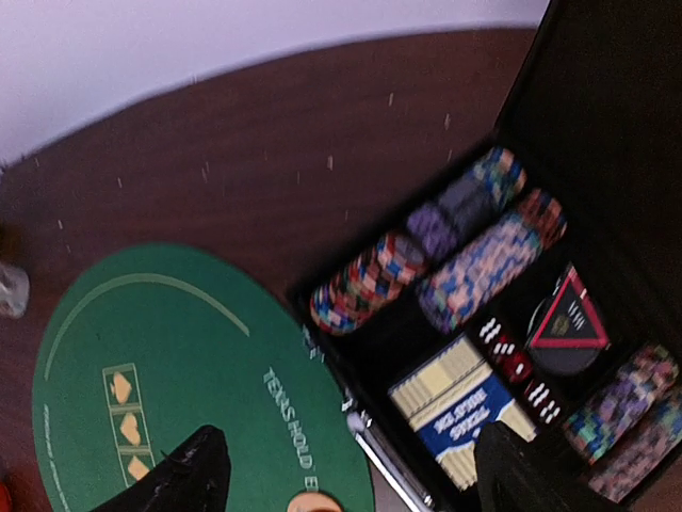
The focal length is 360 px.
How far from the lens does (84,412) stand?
32.1 centimetres

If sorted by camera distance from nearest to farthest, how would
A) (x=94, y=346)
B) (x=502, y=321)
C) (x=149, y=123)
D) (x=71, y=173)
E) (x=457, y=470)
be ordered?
(x=457, y=470) → (x=502, y=321) → (x=94, y=346) → (x=149, y=123) → (x=71, y=173)

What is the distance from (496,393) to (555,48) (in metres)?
0.225

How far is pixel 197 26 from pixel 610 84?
0.403m

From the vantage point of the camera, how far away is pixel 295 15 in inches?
13.07

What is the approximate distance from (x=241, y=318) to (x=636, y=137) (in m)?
0.324

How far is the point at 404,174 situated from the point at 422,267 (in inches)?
3.81

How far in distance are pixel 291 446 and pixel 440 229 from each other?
20.5 cm

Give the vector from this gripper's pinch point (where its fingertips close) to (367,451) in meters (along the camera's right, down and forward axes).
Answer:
(0.013, 0.085, 0.137)

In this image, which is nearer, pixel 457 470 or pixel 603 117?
pixel 603 117

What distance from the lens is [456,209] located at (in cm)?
24.4

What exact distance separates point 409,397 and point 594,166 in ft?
0.656

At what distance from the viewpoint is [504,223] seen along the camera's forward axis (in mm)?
233

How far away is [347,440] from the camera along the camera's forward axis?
0.255 m

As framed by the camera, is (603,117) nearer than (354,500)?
Yes

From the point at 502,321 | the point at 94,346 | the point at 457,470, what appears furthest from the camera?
the point at 94,346

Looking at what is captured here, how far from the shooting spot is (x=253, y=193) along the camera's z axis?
33.4 cm

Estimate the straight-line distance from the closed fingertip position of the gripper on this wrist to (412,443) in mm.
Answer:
156

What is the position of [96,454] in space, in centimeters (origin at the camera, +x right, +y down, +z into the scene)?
(-28.8, 23.3, 30.4)

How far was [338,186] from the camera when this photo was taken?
31.4 centimetres

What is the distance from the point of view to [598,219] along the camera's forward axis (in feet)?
0.698

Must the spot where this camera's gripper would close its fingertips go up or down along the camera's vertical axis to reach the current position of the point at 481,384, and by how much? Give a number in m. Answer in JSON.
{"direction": "down", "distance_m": 0.033}

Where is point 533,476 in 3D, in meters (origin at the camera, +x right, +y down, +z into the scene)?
(0.041, 0.049, 0.062)

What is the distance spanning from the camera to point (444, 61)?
32.5cm

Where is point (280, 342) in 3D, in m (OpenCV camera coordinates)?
(-0.053, 0.073, 0.288)

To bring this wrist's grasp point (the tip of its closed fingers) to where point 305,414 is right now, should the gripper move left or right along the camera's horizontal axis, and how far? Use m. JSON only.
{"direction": "left", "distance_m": 0.034}

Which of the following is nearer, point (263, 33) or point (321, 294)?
point (321, 294)
